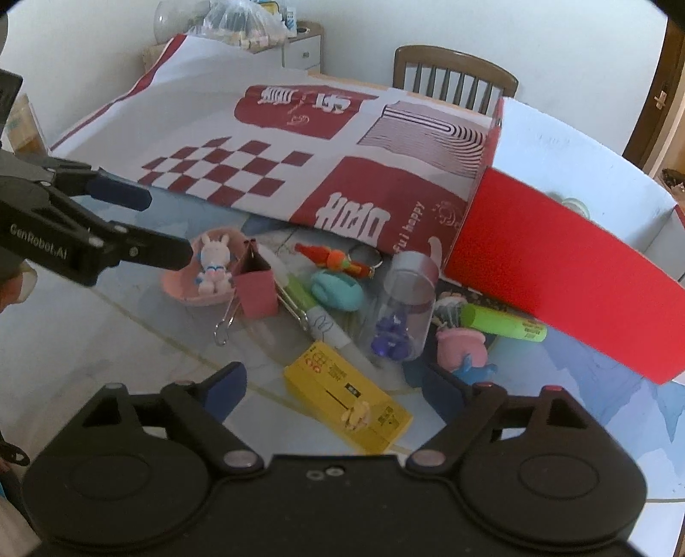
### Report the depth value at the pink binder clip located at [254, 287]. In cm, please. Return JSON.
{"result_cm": 20.0}

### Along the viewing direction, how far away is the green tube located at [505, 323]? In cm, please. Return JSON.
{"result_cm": 20.1}

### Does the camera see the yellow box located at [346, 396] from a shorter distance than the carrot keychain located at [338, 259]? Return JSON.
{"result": true}

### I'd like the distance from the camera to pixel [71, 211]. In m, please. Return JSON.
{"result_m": 0.108}

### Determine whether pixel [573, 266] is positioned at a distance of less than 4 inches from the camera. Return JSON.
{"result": false}

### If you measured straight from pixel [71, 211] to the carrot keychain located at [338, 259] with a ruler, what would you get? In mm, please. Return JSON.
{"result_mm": 173}

